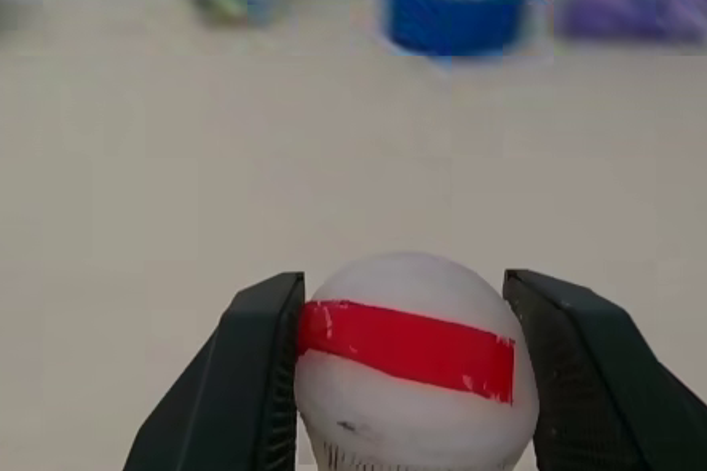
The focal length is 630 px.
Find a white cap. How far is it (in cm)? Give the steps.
Position in the image: (415, 388)
Endpoints: (306, 430), (530, 364)
Apparent size = √((530 - 306)² + (430 - 364)²) = 234 px
Real size ≈ 3.0 cm
Depth = focal length · real size / apparent size = 630 · 3.0 / 234 = 8.1 cm
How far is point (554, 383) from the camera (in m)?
0.081
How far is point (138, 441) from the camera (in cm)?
6.5
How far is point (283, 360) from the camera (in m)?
0.075
